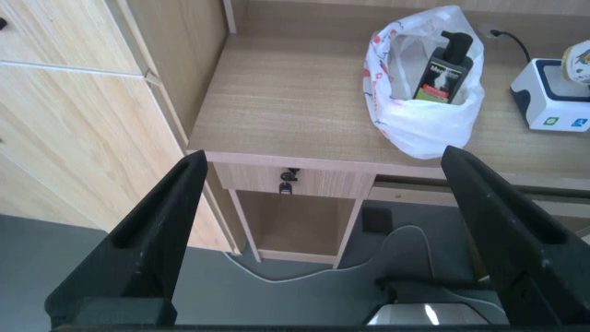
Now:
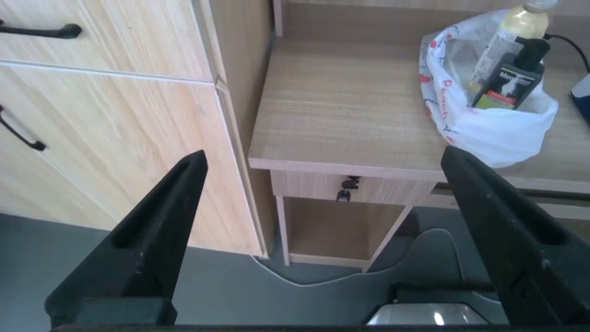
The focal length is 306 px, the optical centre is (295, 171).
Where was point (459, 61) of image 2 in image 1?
[407, 57]
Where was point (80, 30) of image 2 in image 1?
[5, 23]
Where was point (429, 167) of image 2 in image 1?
[362, 158]
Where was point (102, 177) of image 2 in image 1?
[62, 172]
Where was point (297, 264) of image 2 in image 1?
[268, 260]
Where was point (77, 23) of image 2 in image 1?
[2, 16]
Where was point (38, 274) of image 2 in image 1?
[11, 270]
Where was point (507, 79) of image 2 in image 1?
[438, 73]
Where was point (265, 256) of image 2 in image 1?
[237, 253]
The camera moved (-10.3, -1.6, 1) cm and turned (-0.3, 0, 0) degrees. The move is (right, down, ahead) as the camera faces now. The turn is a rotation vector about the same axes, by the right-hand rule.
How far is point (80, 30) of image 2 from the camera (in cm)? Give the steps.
In image 1: (5, 23)
Lens distortion: small
With the camera's turn undone = (5, 23) rotated by (0.3, 0, 0) degrees = (4, 21)
Shift in x = 4 - 80 = -76 px
Pixels from centre = 4 - 295 = -291 px
Depth = (focal length × move right - pixels from centre × move ahead) / shift = (306 × (-10.3) - (-291) × 1) / (-76) = (-3151.8 - (-291)) / (-76) = -2860.8 / (-76) = 37.6 cm
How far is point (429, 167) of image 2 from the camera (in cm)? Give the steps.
In image 1: (362, 158)
Lens distortion: small
With the camera's turn undone = (362, 158) rotated by (0.3, 0, 0) degrees = (362, 156)
Shift in x = 362 - 429 = -67 px
Pixels from centre = 362 - 295 = 67 px
Depth = (focal length × move right - pixels from centre × move ahead) / shift = (306 × (-10.3) - 67 × 1) / (-67) = (-3151.8 - 67) / (-67) = -3218.8 / (-67) = 48.0 cm
